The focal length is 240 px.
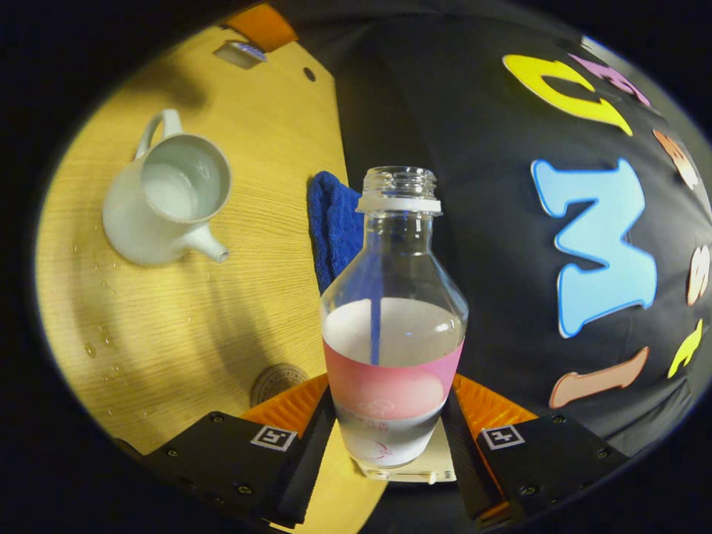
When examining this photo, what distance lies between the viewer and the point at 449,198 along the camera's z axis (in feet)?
1.207

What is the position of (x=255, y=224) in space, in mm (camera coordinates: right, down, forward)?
(-107, -51, 229)

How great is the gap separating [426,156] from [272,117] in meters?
0.281

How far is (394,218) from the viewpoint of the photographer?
6.8 centimetres

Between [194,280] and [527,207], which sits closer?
[194,280]

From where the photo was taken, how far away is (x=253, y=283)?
21.2cm

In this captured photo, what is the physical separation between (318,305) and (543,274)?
374mm

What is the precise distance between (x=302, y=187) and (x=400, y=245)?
29.4 centimetres

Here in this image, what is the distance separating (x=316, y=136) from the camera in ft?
1.252

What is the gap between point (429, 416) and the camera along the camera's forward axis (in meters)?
0.076

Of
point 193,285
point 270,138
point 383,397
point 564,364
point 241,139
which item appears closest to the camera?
point 383,397

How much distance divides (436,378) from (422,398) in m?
0.011

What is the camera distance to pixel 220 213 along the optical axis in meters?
0.189

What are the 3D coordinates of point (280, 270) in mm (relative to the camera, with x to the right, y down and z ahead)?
(-84, 4, 252)

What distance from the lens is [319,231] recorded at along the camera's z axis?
0.306 metres

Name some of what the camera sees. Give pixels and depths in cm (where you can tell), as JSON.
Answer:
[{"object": "round coaster", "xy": [278, 382], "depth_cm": 18.9}, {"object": "uncapped water bottle", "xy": [393, 326]}, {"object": "white teapot", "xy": [163, 200]}, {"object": "wooden table", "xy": [245, 297], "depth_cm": 19.9}, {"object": "cloth", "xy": [334, 226], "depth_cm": 30.7}]

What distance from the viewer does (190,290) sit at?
0.149 m
